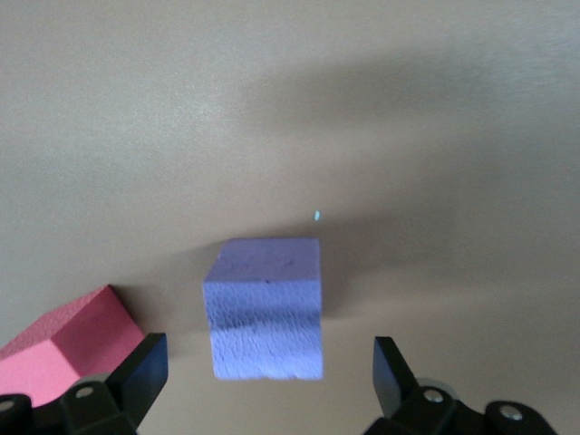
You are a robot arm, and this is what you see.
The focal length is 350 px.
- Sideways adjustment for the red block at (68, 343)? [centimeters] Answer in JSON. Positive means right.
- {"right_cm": -11.3}
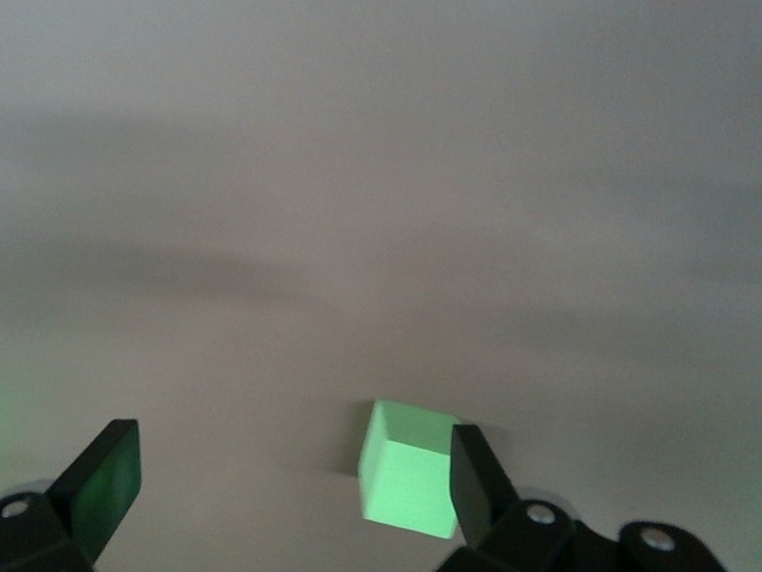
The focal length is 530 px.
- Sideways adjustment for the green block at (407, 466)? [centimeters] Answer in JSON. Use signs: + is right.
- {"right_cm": 6.0}
